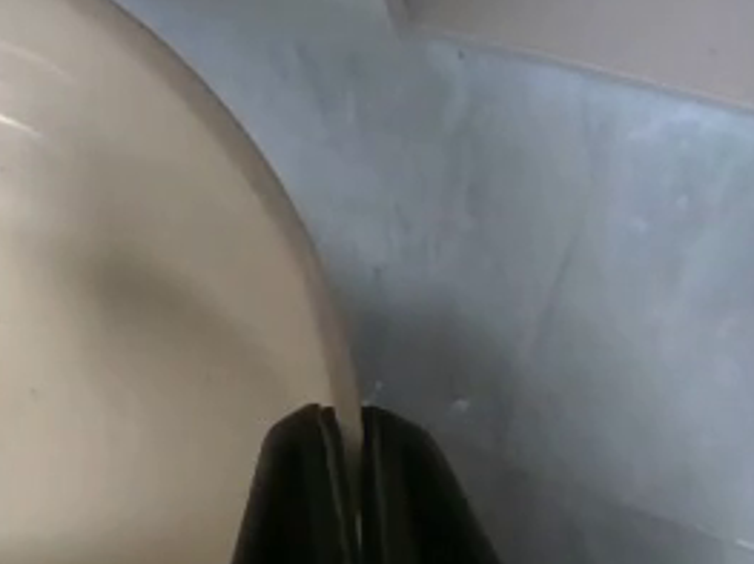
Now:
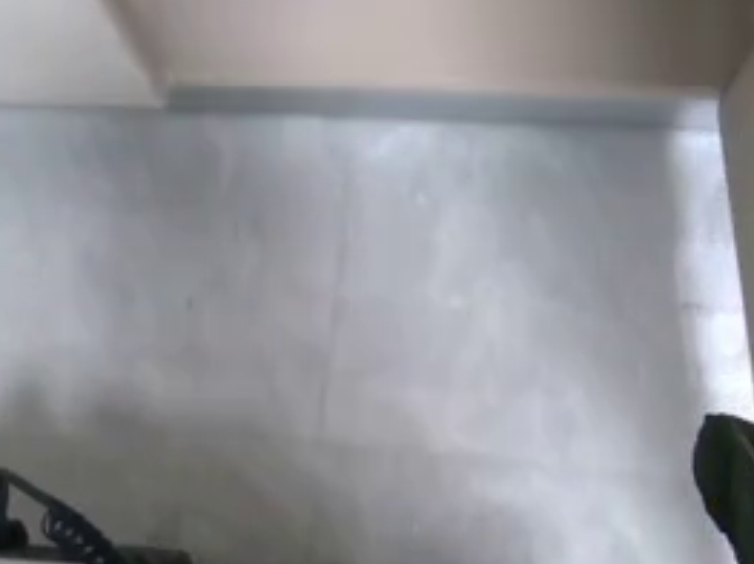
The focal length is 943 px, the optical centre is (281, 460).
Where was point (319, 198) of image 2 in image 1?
[558, 175]
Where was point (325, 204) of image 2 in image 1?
[563, 184]
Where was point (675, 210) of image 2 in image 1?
out of view
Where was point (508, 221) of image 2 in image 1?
out of view
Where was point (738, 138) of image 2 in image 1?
out of view
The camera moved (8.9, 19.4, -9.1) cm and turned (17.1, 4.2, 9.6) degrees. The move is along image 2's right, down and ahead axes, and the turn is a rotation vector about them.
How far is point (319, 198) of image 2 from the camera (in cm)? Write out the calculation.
In image 1: (558, 175)
Lens distortion: small
Without the rotation = (558, 175) rotated by (-17.1, -4.2, -9.6) degrees = (448, 432)
Disparity in y = 432 - 198 = 234 px
Pixels from centre = 432 - 460 = -28 px
Depth = (focal length * move down - pixels from centre * move ahead) / disparity = (943 * 19.4 - (-28) * (-9.1)) / 234 = (18294.2 - 254.8) / 234 = 18039.4 / 234 = 77.1 cm
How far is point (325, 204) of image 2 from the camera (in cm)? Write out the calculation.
In image 1: (563, 184)
Lens distortion: small
Without the rotation = (563, 184) rotated by (-17.1, -4.2, -9.6) degrees = (454, 440)
Disparity in y = 440 - 204 = 236 px
Pixels from centre = 440 - 460 = -20 px
Depth = (focal length * move down - pixels from centre * move ahead) / disparity = (943 * 19.4 - (-20) * (-9.1)) / 236 = (18294.2 - 182) / 236 = 18112.2 / 236 = 76.7 cm
